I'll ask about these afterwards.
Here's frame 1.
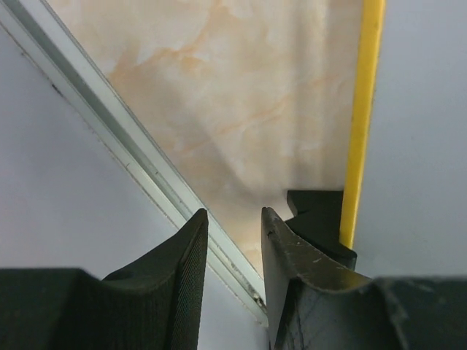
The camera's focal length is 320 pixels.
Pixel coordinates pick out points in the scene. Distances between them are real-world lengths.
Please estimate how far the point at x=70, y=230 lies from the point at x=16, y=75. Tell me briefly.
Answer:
About 0.081 m, straight-line.
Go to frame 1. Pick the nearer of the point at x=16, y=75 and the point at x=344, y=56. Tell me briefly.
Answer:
The point at x=344, y=56 is closest.
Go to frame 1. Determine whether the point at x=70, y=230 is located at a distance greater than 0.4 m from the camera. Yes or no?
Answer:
no
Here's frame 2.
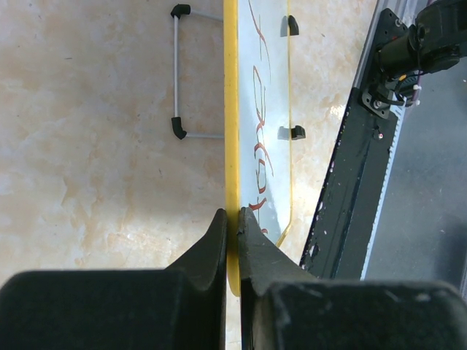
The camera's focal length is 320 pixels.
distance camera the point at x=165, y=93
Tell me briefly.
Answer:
Approximately 0.358 m.
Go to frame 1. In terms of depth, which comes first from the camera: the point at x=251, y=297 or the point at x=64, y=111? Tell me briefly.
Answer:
The point at x=64, y=111, I think.
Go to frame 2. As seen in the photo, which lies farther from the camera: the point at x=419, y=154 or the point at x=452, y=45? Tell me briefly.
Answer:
I think the point at x=419, y=154.
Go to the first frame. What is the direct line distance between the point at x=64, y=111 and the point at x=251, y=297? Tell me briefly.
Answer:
Roughly 0.197 m in a straight line.
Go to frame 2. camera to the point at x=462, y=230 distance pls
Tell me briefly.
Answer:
It's about 0.644 m away.
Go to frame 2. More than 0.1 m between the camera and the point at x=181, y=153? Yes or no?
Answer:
yes
